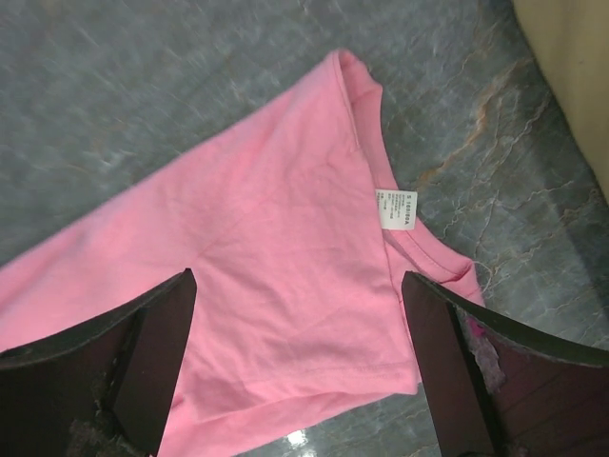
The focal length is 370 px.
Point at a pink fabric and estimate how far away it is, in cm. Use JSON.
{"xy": [299, 340], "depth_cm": 29.3}
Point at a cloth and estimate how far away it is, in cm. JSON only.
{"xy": [565, 30], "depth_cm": 22.7}
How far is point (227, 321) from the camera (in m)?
0.297
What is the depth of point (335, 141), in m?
0.282
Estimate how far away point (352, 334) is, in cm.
28.3
